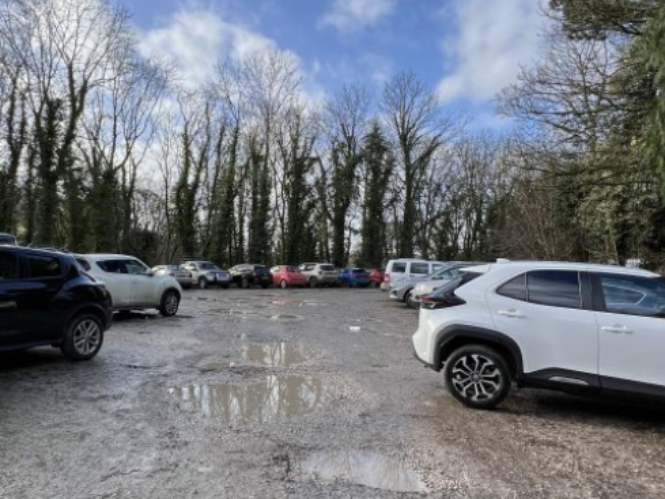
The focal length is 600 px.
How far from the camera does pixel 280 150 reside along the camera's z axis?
150 ft

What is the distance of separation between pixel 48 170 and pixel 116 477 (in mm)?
30412

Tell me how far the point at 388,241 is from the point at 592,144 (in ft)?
109

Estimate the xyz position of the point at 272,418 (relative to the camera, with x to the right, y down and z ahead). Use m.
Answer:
(-0.61, 1.68, 5.82)

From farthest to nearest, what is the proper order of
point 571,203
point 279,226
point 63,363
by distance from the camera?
1. point 279,226
2. point 571,203
3. point 63,363

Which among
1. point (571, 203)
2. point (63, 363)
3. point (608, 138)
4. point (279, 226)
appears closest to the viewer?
point (63, 363)

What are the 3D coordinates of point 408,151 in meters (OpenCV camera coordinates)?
(5.46, -7.21, 47.77)

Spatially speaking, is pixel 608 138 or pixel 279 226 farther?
pixel 279 226

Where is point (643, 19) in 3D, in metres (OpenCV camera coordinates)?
(6.82, -5.03, 15.08)

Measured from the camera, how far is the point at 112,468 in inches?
165

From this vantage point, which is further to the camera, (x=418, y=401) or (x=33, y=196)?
(x=33, y=196)

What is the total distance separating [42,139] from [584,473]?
32.3m

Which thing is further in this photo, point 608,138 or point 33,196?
point 33,196

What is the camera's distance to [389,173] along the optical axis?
48.4 meters

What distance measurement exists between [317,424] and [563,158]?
14.2 metres

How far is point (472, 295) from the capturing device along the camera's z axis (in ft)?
21.8

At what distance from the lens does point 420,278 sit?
80.9 feet

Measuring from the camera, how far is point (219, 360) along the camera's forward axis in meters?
8.89

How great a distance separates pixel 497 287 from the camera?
260 inches

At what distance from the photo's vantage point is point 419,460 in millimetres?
4811

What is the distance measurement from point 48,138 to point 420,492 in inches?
1261

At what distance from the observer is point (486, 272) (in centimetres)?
679

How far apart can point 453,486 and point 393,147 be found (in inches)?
1769
